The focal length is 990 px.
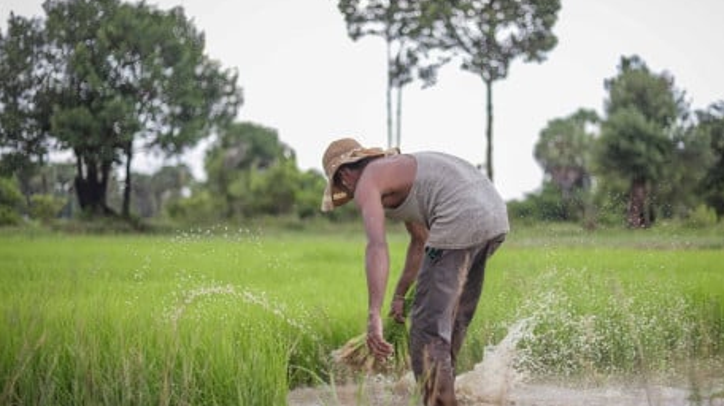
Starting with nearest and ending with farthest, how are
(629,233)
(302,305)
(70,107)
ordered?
1. (302,305)
2. (629,233)
3. (70,107)

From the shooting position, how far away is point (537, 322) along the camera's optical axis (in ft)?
22.0

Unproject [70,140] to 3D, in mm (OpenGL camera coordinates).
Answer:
(-3412, 736, -11726)

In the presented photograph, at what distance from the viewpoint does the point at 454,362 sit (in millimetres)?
5129

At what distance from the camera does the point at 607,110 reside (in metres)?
14.0

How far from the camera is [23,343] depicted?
486 centimetres

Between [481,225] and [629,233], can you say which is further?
[629,233]

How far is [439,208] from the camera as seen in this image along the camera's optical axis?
4.60 m

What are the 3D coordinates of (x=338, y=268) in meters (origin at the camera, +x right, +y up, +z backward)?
(-0.25, -0.70, -10.58)

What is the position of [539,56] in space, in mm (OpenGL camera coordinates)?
(1853, 1538, -10258)

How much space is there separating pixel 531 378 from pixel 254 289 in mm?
2864

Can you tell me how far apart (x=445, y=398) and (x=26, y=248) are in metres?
7.99

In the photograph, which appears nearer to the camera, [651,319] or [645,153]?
[651,319]

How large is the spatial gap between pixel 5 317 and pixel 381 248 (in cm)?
249

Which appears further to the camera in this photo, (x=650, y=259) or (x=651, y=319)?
(x=650, y=259)

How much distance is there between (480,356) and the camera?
6.43m

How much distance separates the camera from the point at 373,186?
14.5 feet

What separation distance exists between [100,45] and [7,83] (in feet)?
4.24

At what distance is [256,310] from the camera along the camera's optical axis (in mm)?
6736

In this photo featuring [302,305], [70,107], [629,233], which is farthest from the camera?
[70,107]

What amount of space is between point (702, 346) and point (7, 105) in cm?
875

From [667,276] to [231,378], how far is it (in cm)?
580

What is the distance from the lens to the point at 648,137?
13994mm
